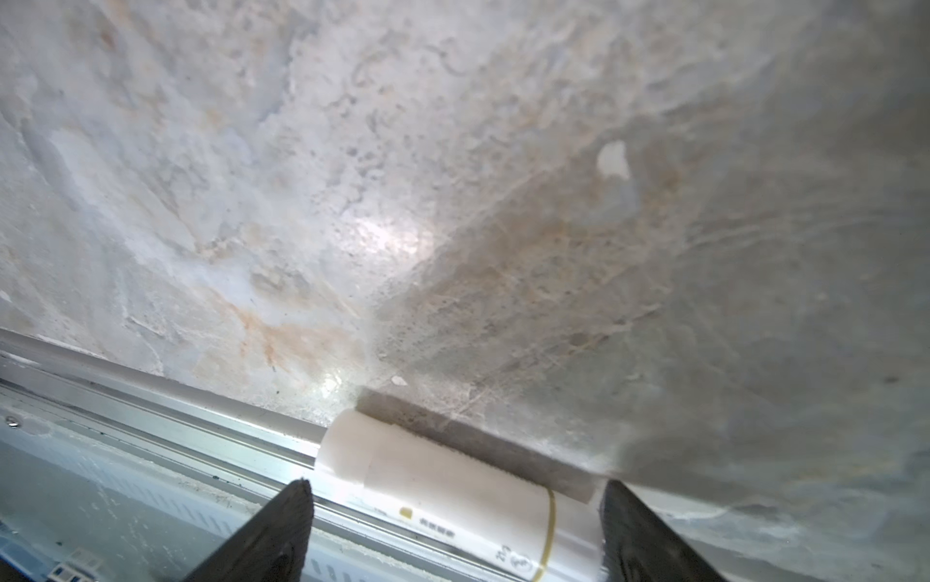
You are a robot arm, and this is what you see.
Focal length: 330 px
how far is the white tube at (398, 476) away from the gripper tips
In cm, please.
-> 1.7 cm
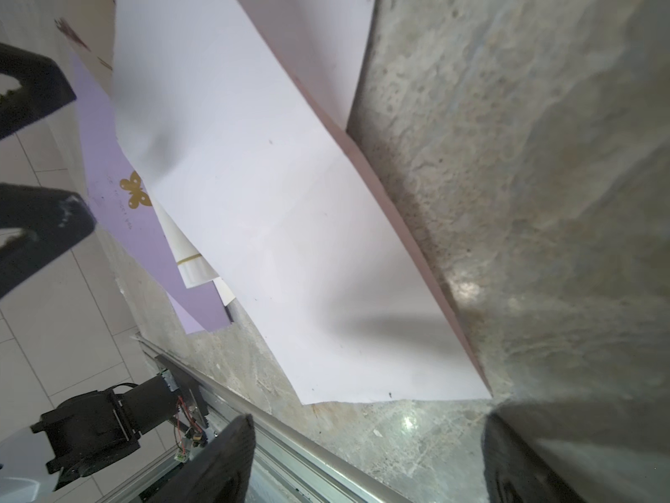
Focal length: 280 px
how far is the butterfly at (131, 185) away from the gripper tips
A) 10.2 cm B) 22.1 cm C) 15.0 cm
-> B
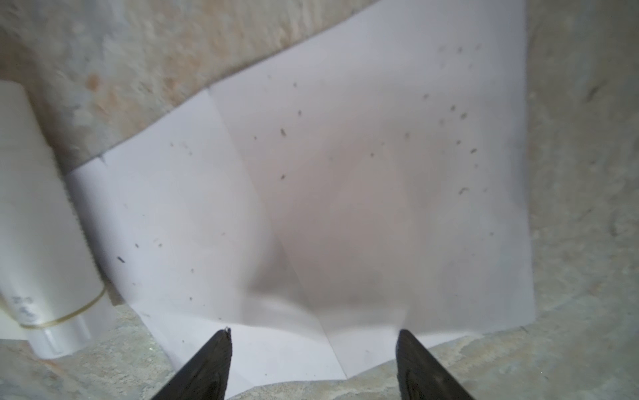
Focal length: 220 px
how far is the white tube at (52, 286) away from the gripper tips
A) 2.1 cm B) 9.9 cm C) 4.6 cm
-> B
